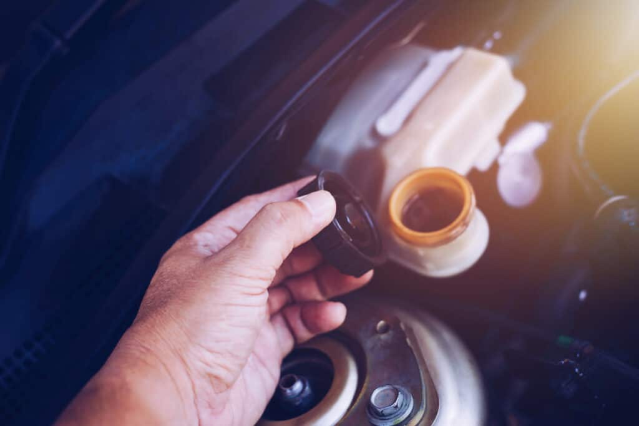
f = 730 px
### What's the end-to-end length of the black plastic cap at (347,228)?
0.052 m

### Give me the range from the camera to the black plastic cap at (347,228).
0.346 m

